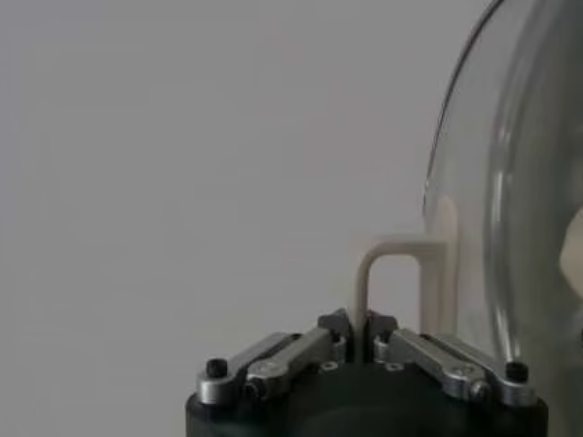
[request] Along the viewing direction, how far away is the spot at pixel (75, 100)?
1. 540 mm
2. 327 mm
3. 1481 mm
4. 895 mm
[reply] 1.
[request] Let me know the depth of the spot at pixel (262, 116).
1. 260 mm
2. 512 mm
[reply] 2.
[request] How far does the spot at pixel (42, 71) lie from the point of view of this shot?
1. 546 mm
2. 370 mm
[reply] 1.
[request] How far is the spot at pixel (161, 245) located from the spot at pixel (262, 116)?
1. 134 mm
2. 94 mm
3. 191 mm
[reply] 3.
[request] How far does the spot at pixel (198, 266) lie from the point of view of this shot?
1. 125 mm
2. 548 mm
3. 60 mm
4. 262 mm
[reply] 2.
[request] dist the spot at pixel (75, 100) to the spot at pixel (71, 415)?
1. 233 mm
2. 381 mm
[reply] 2.
